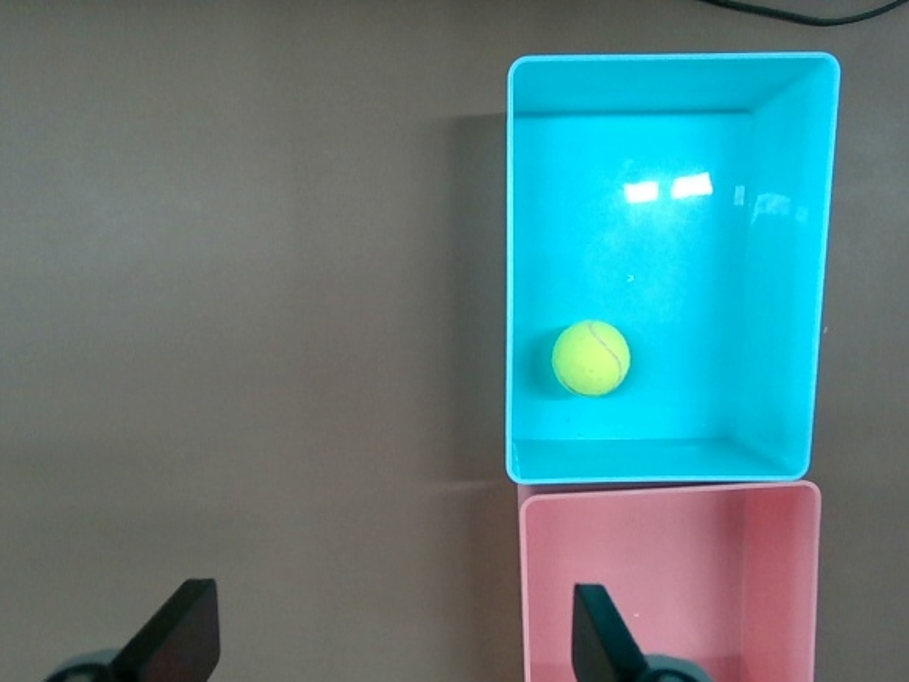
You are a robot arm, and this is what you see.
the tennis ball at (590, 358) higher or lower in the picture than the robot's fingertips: Higher
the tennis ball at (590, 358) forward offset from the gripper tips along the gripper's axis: 34.3 centimetres
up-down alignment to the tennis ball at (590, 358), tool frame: 3.6 centimetres up
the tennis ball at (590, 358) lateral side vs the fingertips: Right
